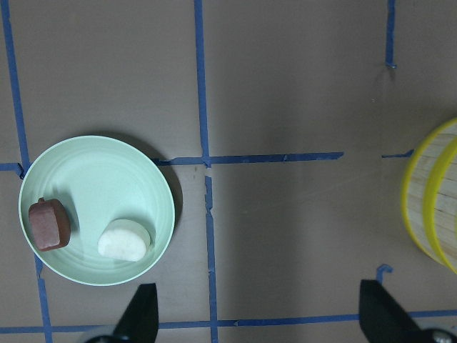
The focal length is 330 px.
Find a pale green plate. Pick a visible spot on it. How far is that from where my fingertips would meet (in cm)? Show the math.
Where the fingertips would meet: at (256, 291), depth ≈ 16.0 cm
Pale green plate: at (103, 181), depth ≈ 44.4 cm
Forward = object depth - fingertip depth = 44.4 - 16.0 = 28.4 cm
Right of the fingertips ≈ -18.2 cm
Down from the fingertips ≈ -4.5 cm
Total distance = √(forward² + right² + down²) = √(28.4² + (-18.2)² + (-4.5)²) = 34.0 cm
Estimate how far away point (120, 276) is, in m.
0.45
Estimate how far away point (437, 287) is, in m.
0.48
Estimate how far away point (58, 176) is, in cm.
44.0
